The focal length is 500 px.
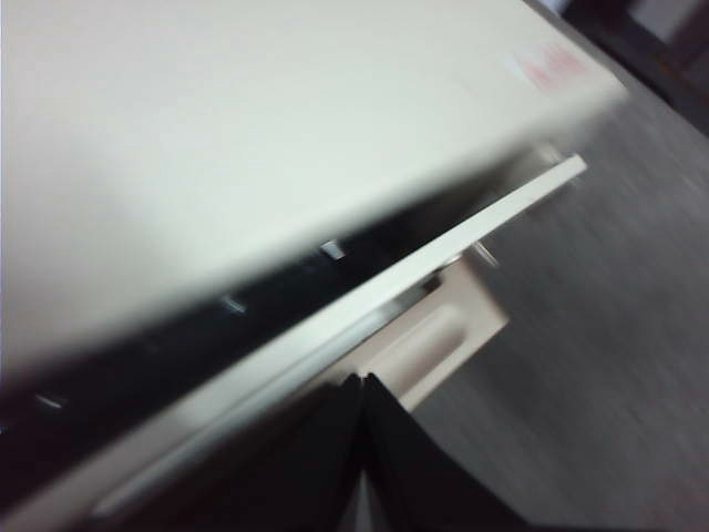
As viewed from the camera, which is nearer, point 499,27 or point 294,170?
point 294,170

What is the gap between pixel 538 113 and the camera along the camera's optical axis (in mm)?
188

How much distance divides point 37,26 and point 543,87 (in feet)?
0.556

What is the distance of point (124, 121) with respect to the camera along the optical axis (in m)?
0.124

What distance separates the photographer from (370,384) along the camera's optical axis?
4.40 inches

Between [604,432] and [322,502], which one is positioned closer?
[322,502]

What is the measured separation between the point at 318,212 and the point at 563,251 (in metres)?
0.403

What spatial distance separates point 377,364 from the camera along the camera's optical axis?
175 mm

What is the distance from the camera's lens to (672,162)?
63.8 cm

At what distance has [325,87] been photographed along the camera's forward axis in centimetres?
15.5

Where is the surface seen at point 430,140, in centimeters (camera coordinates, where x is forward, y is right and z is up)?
(15.7, 2.1, 4.0)

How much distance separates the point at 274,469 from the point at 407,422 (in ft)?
0.084

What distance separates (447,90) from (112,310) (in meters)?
0.129

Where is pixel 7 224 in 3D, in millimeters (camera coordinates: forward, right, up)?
(100, -71, 8)

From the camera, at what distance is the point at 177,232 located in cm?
11.1

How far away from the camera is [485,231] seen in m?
0.160

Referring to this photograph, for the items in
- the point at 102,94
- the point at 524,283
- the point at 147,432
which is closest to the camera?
the point at 147,432

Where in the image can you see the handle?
(443, 334)
